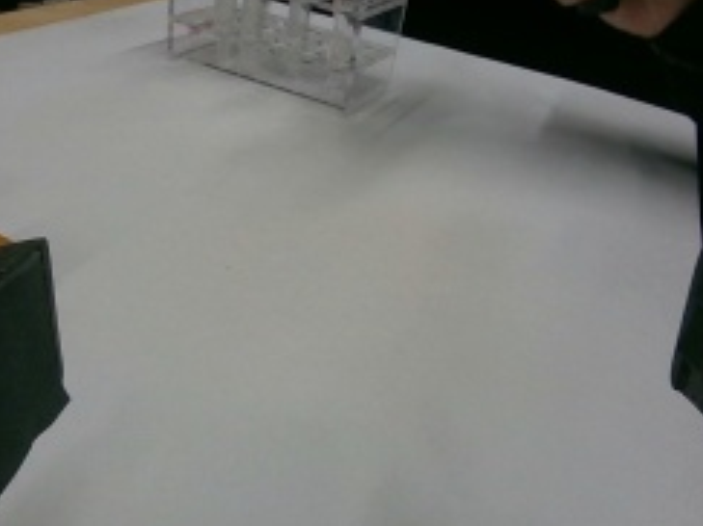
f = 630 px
How far do you reckon the surface at [76, 131] is from the surface at [244, 93]?
Answer: 0.126m
Can you tell how far the surface at [692, 492] is from the camera?
Answer: 0.216m
Distance of the surface at [244, 93] from the lens?
Answer: 0.433m
Find the depth of the surface at [467, 510].
Answer: 0.194m
For my depth test, please say which of the surface at [76, 131] and the surface at [180, 501] is the farther object.
Answer: the surface at [76, 131]
Work out how far the surface at [496, 145] is from the camera's viewpoint.
Answer: 0.432m
What depth does the camera see the surface at [559, 507] at?
Answer: 0.201m
